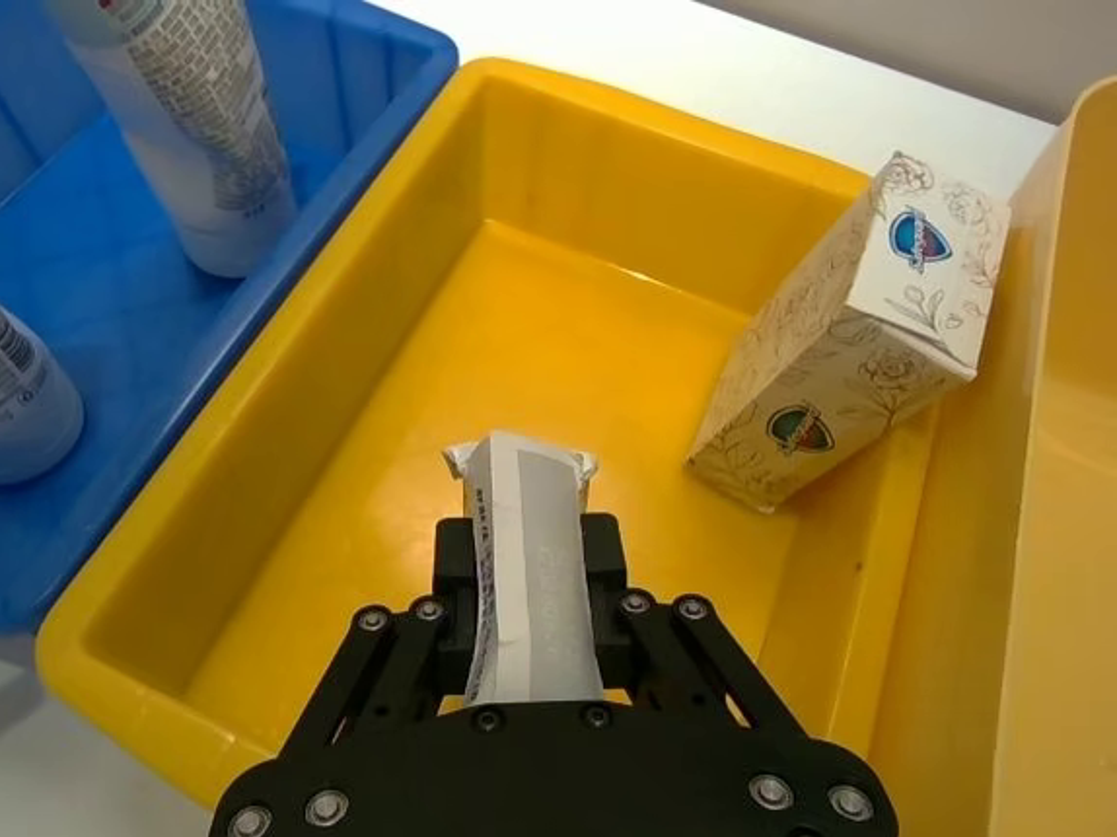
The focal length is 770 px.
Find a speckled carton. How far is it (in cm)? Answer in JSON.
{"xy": [843, 331], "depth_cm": 18.1}
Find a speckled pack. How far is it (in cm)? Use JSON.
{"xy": [522, 495], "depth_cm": 14.5}
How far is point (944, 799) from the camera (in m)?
0.130
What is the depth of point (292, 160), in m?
0.313
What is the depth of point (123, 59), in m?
0.204
